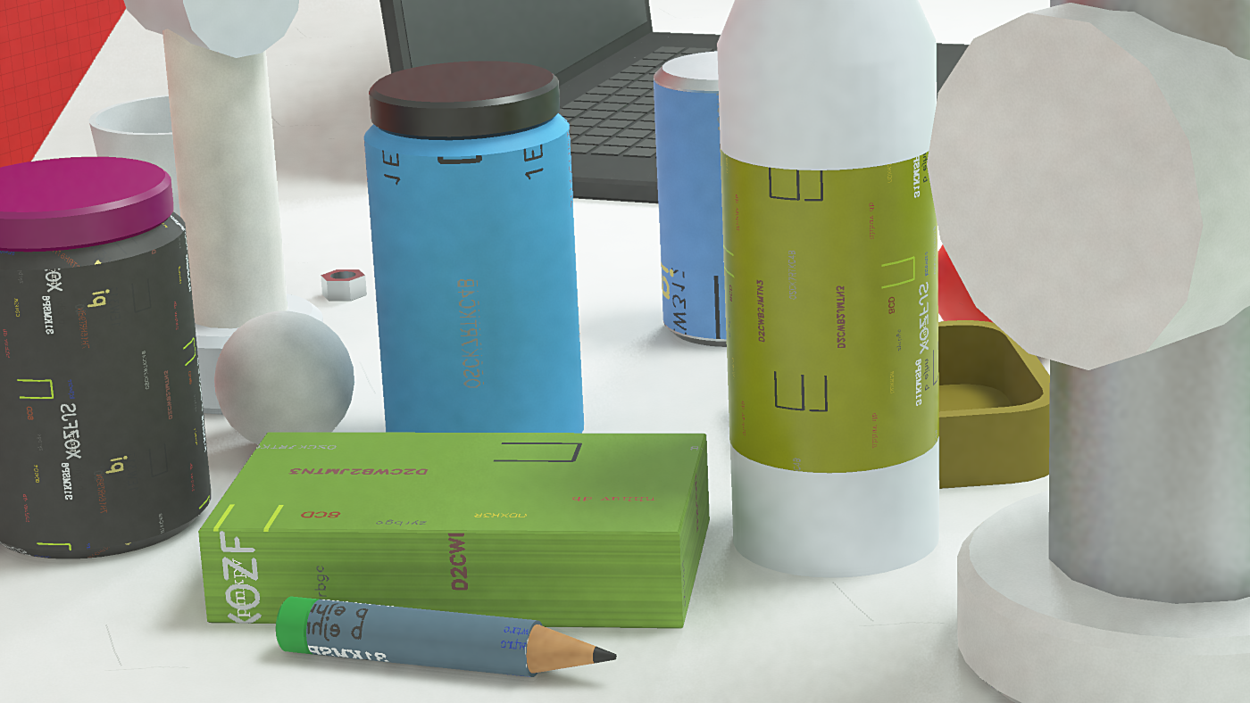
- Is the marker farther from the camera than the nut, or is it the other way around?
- I think the nut.
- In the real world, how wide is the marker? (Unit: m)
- The marker: about 0.018 m.
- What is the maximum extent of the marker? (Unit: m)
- About 0.119 m, I think.
